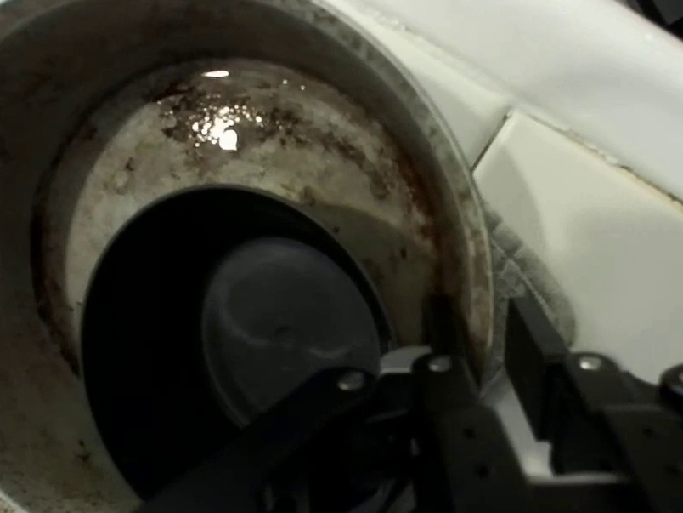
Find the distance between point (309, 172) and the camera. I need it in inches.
Point (309, 172) sits about 7.6 inches away.
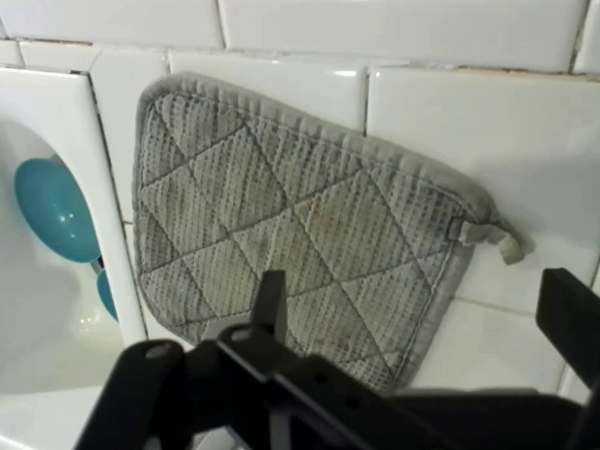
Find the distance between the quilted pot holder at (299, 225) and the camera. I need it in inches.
The quilted pot holder at (299, 225) sits about 10.0 inches away.
